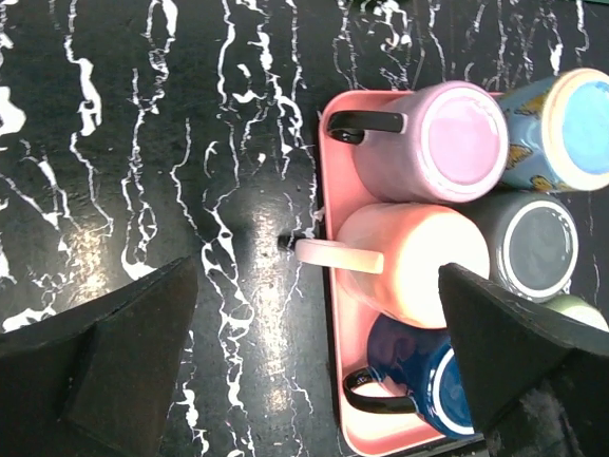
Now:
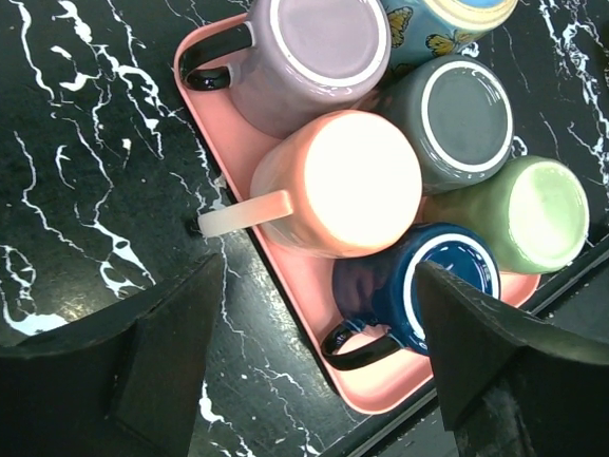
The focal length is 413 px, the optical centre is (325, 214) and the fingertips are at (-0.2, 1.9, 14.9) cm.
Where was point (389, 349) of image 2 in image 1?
[401, 408]
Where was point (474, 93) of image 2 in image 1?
[553, 233]
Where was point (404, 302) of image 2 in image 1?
[435, 379]
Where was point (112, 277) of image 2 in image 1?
[208, 257]
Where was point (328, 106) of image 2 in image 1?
[436, 198]
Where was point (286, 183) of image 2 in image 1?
[384, 248]
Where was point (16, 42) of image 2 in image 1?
[215, 52]
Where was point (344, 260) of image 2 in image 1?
[394, 320]
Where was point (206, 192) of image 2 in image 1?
[304, 219]
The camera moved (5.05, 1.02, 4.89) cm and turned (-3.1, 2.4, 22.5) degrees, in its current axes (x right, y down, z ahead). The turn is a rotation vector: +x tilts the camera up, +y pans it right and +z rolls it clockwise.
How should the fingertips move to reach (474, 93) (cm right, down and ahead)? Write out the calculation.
In image 1: (553, 233)
Lens distortion: small
Corrected for the turn = (553, 233) rotated by (3.1, -2.4, -22.5) degrees = (518, 127)
Shift in x = 518 - 474 = 44 px
Pixels from centre = 518 - 325 = 193 px
Depth = (focal length * move right - pixels from centre * move ahead) / shift = (413 * 5.05 - 193 * 4.89) / 44 = (2085.65 - 943.77) / 44 = 1141.88 / 44 = 26.0 cm
Right of the camera = (x - centre x) * depth / focal length = (474 - 325) * 26.0 / 413 = 9.4 cm
Down from the camera = (y - centre y) * depth / focal length = (93 - 214) * 26.0 / 413 = -7.6 cm
Offset = (right, down, depth) - fingertips = (9.4, -7.6, 26.0) - (-0.2, 1.9, 14.9) = (9.6, -9.5, 11.1) cm
Between the fingers? no
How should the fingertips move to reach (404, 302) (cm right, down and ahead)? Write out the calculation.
In image 1: (435, 379)
Lens distortion: small
Corrected for the turn = (435, 379) rotated by (3.1, -2.4, -22.5) degrees = (464, 303)
Shift in x = 464 - 404 = 60 px
Pixels from centre = 464 - 325 = 139 px
Depth = (focal length * move right - pixels from centre * move ahead) / shift = (413 * 5.05 - 139 * 4.89) / 60 = (2085.65 - 679.71) / 60 = 1405.94 / 60 = 23.4 cm
Right of the camera = (x - centre x) * depth / focal length = (404 - 325) * 23.4 / 413 = 4.5 cm
Down from the camera = (y - centre y) * depth / focal length = (302 - 214) * 23.4 / 413 = 5.0 cm
Offset = (right, down, depth) - fingertips = (4.5, 5.0, 23.4) - (-0.2, 1.9, 14.9) = (4.7, 3.1, 8.5) cm
Between the fingers? no
